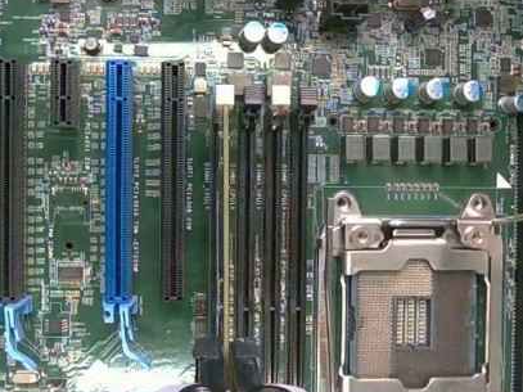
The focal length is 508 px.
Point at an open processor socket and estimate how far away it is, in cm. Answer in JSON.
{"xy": [413, 319], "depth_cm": 20.1}
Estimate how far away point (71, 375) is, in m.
0.197
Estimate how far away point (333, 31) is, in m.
0.202
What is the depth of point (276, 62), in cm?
20.0
